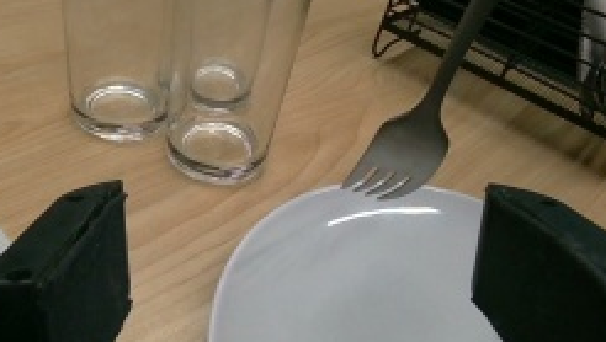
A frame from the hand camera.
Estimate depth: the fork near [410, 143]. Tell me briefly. Approximately 6.7in.
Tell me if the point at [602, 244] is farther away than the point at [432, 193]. no
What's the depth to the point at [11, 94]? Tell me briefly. Approximately 11.7in.
